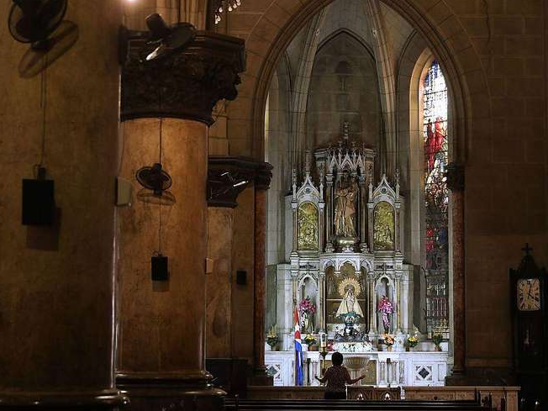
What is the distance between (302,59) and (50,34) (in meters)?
25.1

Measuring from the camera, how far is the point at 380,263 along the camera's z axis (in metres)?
31.5

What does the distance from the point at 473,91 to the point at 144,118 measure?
37.6 feet

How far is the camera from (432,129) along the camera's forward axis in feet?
106

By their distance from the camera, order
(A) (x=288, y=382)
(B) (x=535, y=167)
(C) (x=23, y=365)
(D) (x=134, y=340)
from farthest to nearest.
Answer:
(A) (x=288, y=382), (B) (x=535, y=167), (D) (x=134, y=340), (C) (x=23, y=365)

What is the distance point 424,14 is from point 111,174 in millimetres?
17017

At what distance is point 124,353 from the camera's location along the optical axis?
12997 mm

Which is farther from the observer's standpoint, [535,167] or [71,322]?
[535,167]

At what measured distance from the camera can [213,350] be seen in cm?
2220

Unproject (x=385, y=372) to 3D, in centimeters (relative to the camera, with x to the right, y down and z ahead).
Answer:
(280, 421, 3005)

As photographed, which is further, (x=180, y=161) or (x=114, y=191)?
(x=180, y=161)

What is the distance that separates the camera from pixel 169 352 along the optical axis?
13033mm

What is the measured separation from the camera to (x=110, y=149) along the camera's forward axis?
292 inches

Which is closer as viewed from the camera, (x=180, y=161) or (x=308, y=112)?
(x=180, y=161)

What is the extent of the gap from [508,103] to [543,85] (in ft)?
2.54

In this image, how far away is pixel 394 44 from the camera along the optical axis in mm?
31960

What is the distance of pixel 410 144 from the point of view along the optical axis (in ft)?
106

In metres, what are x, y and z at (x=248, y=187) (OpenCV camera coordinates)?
(-0.50, -0.36, 23.43)

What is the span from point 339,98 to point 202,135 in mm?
19928

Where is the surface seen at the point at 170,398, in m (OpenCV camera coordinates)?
(-1.11, 2.07, 12.83)

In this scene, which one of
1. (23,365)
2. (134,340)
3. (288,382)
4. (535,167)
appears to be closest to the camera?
(23,365)

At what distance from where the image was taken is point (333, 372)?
17.1 m

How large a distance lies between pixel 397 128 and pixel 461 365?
11040mm
